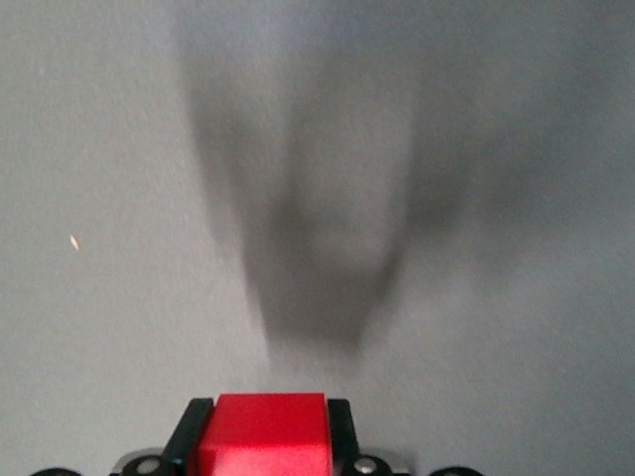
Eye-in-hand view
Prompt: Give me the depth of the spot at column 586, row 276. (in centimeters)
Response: Roughly 16.4 cm from the viewpoint.

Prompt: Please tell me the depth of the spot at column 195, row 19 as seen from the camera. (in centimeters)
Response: Approximately 14.2 cm.

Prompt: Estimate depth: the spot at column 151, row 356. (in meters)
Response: 0.191 m or so.

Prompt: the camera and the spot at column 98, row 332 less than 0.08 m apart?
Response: No

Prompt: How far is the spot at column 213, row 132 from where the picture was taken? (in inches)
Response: Approximately 6.1 in.

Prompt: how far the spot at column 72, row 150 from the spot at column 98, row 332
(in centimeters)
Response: Looks like 7.1 cm.

